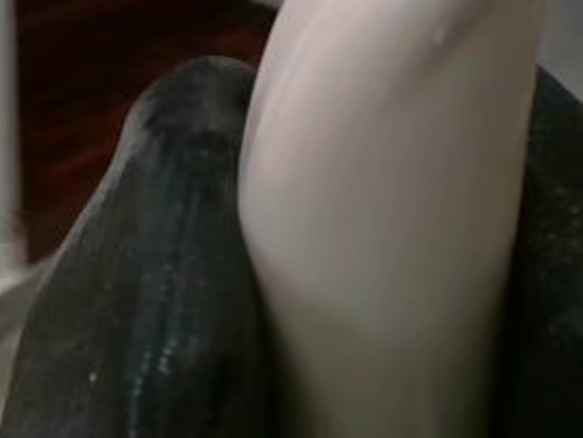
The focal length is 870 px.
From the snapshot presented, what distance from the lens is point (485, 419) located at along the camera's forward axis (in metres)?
0.073

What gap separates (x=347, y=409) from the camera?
0.068 meters

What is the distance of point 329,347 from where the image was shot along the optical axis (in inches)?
2.57

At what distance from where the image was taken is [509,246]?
0.212 feet

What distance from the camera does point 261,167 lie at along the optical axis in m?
0.061

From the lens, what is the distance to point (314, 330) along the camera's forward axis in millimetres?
65

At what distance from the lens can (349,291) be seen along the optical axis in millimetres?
62

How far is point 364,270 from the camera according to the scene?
0.199 ft
